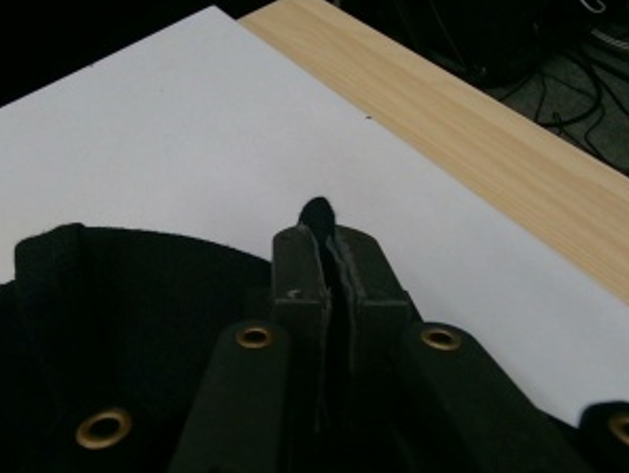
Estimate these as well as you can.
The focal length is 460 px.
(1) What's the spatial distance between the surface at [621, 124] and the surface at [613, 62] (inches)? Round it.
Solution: Approx. 10 inches.
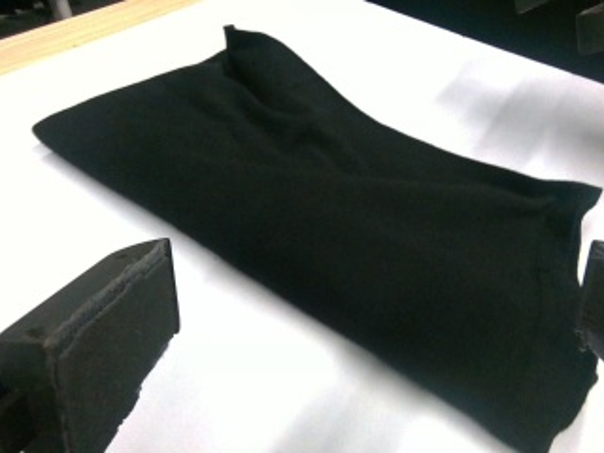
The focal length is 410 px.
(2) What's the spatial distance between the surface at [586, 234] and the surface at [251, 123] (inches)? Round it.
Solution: Approx. 10 inches.
